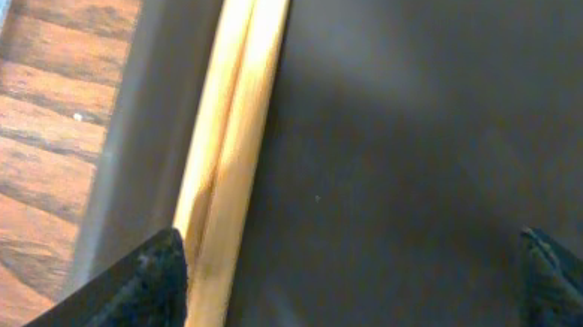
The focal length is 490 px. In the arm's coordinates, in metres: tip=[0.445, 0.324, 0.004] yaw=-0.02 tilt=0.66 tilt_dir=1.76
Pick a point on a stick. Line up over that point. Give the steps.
Stick: pixel (214, 269)
Where the gripper would land: (363, 266)
Gap right in the image ≈ -0.031 m
Gap up in the image ≈ -0.001 m
Image right, in the arm's axes = (cos(yaw), sin(yaw)) = (cos(-0.02), sin(-0.02)) = (1.000, -0.020)
Image up, in the arm's axes = (-sin(yaw), cos(yaw)) = (0.020, 1.000)
Move = gap right × image right + gap up × image up = -0.031 × (1.000, -0.020) + (-0.001) × (0.020, 1.000) = (-0.031, 0.000) m
Goal = tip + move = (0.445, 0.324) + (-0.031, 0.000) = (0.414, 0.324) m
Length of the move = √((-0.031)² + 0.000²) = 0.031 m
Lined up before the move (within 0.02 m)? 0.031 ≥ 0.02, so no
